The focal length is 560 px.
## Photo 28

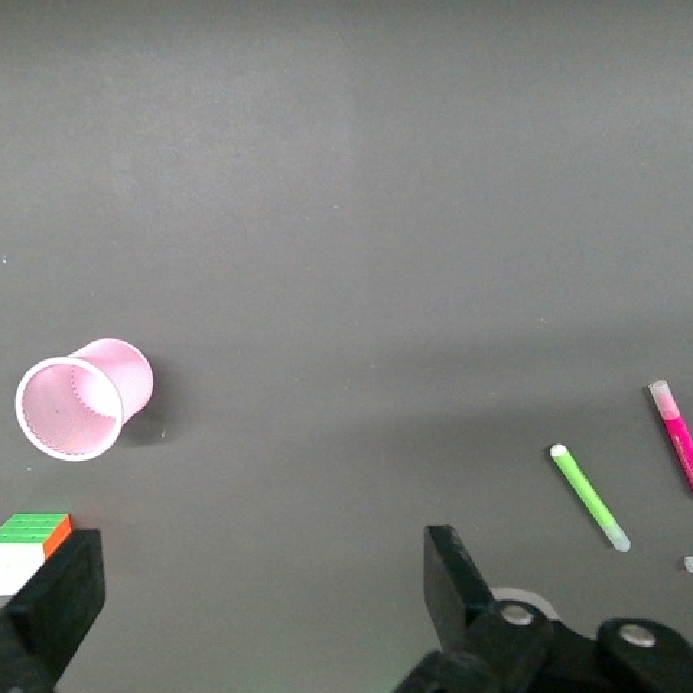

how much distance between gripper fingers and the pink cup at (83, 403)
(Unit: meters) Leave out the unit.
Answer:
0.416
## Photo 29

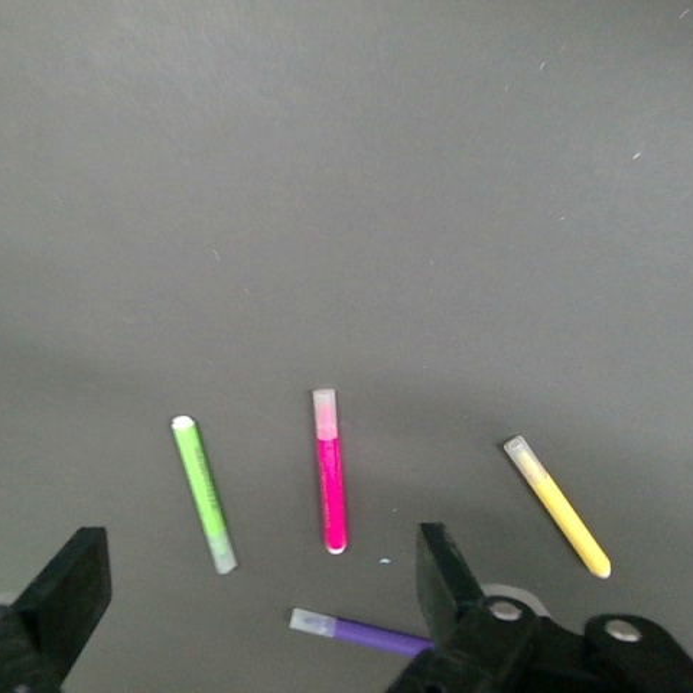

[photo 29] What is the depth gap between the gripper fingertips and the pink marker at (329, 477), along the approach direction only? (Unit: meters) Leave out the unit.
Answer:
0.248
